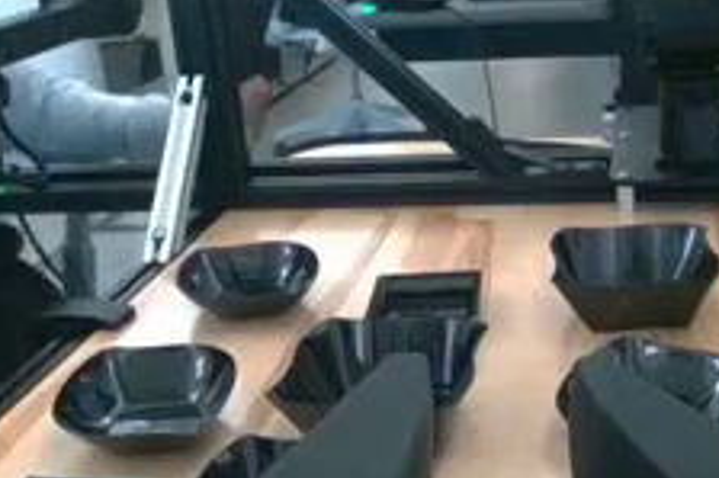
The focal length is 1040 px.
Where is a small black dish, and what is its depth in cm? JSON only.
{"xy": [139, 402], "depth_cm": 51.2}
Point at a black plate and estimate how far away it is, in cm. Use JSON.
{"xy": [248, 280], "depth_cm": 63.8}
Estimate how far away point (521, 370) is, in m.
0.527
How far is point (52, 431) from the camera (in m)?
0.508
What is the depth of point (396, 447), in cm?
8.2
